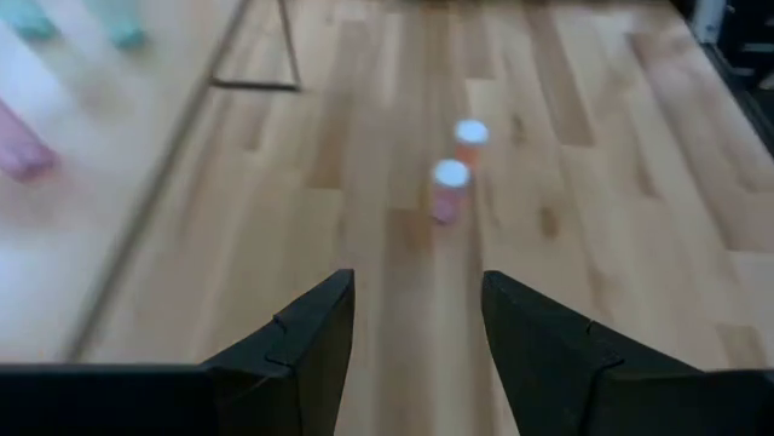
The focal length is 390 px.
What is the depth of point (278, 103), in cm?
44.5
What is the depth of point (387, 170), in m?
0.394
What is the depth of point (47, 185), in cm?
19.0
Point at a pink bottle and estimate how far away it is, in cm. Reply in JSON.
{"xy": [450, 173], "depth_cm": 31.3}
